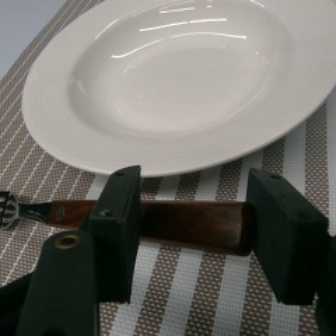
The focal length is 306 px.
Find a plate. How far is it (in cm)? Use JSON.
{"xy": [182, 77], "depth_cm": 23.2}
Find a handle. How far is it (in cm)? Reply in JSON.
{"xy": [175, 222], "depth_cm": 10.1}
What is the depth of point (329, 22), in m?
0.19
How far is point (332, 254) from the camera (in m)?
0.07
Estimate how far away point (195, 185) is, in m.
0.18
